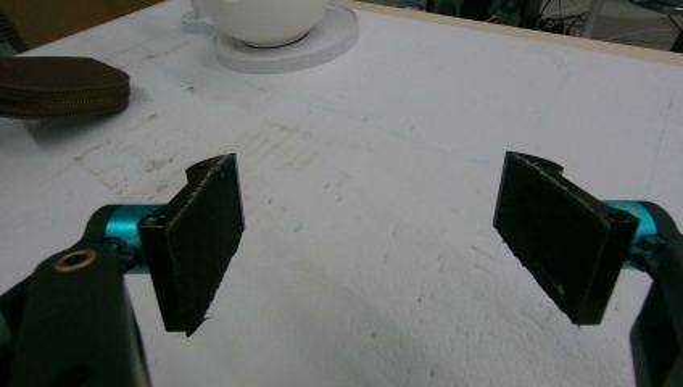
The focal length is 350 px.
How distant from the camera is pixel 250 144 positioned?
26.8 cm

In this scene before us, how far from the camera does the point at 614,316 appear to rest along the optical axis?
153mm

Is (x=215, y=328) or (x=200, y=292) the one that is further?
(x=215, y=328)

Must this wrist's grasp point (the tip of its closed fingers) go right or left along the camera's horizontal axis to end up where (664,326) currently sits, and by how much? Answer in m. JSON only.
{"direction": "right", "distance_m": 0.048}

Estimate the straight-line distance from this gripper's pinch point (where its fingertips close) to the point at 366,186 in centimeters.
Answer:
11.3

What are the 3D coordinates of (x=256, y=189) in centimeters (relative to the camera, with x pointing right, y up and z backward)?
(-5.6, 0.2, -23.2)

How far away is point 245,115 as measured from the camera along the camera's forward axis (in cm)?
29.9

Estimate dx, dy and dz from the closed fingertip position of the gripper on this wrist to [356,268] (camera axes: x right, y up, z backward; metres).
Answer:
(-0.001, -0.033, -0.070)

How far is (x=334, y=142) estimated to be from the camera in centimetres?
25.9

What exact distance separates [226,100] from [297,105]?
2.78 inches

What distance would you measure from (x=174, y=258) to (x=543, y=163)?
0.314 ft

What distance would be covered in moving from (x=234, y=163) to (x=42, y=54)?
52.8cm

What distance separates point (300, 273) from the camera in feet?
0.60

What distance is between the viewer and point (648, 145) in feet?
0.74

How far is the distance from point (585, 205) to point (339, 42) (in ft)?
1.07

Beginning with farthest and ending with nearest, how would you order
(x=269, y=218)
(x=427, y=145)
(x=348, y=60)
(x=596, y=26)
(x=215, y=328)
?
(x=596, y=26) → (x=348, y=60) → (x=427, y=145) → (x=269, y=218) → (x=215, y=328)

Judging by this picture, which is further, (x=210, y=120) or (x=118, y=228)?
(x=210, y=120)

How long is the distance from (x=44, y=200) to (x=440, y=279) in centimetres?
27.2

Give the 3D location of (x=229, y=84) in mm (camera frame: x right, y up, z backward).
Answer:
(-109, 106, -343)

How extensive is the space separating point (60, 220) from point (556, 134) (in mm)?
341

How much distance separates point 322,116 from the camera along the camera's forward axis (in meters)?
0.29

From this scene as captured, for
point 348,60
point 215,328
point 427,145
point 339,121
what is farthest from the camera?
point 348,60

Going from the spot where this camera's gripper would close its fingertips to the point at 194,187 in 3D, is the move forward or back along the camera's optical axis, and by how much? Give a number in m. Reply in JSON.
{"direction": "back", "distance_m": 0.025}

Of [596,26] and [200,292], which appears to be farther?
[596,26]

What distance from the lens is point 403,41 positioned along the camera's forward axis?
375 millimetres

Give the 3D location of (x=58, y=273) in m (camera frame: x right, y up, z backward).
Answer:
(-0.051, -0.014, -0.063)

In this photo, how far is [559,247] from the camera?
83mm
